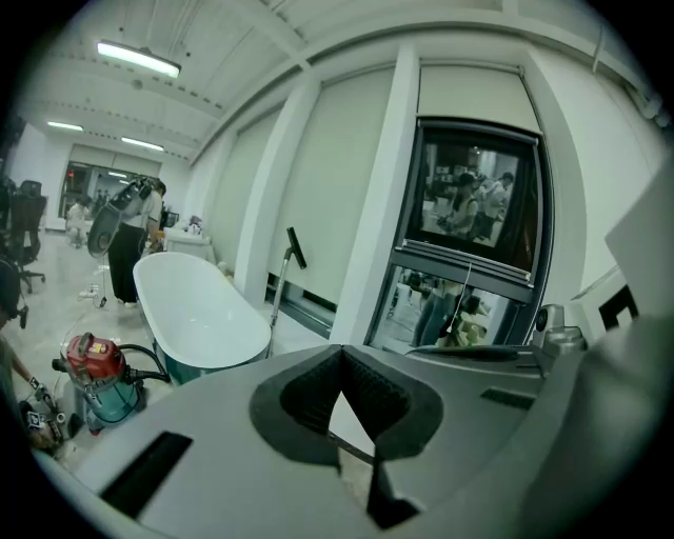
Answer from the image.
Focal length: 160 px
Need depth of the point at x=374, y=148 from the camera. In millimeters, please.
803

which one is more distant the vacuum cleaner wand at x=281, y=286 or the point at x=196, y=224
point at x=196, y=224

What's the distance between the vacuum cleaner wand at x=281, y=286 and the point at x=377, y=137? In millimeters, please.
1070

